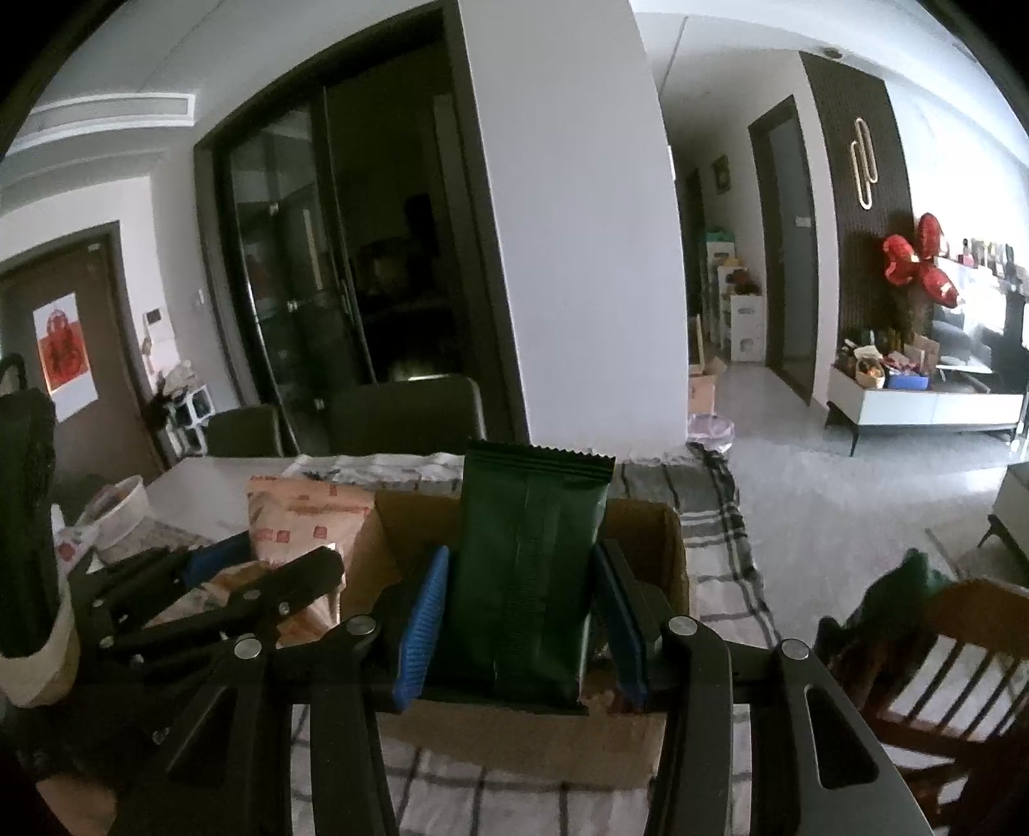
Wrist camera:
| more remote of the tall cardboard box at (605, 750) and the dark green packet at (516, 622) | tall cardboard box |
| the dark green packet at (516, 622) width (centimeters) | 4.0 |
